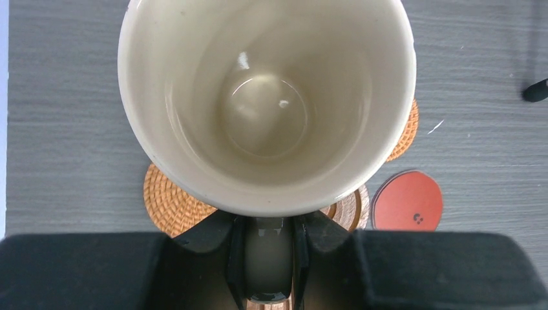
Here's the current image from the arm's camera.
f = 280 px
range offset the spot at (540, 236) behind the spot at (375, 114) (centimeters): 23
depth margin the spot at (415, 121) over the spot at (325, 173) (centimeters): 20
the spot at (202, 82) distance from viewpoint (centimeters): 13
closer: the spot at (411, 189) or the spot at (56, 113): spot at (56, 113)
